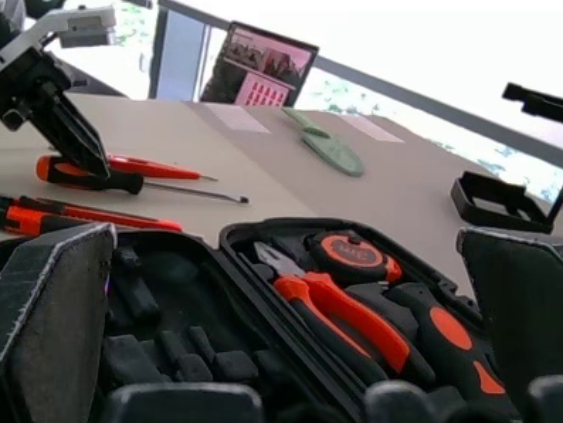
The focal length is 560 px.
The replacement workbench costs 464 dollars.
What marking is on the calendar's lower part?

A grid of red squares

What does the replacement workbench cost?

464 dollars

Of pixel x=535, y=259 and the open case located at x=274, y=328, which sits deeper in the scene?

The open case located at x=274, y=328, it's more distant.

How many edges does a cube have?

12 edges

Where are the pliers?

The pliers are in the open black case, next to the tape measure.

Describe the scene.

An open black tool case with red-orange and black tools sits on a light-colored table. More tools lie to the left, with a green object and an upright calendar farther back. Bright windows are in the background, and dark gripper parts frame the view.

